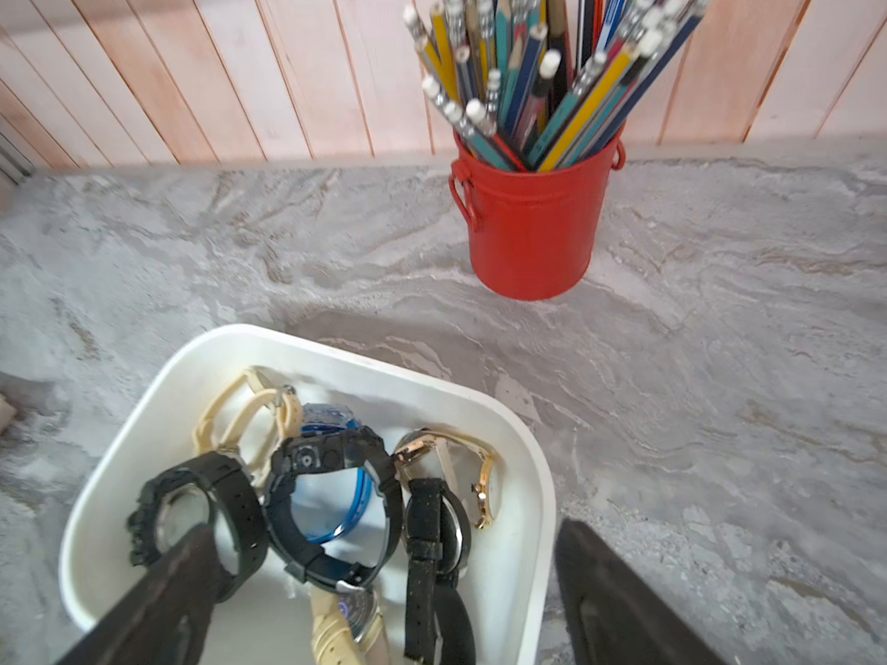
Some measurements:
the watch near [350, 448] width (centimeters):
8
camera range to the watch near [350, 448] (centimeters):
22
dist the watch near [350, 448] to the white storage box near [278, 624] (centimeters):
11
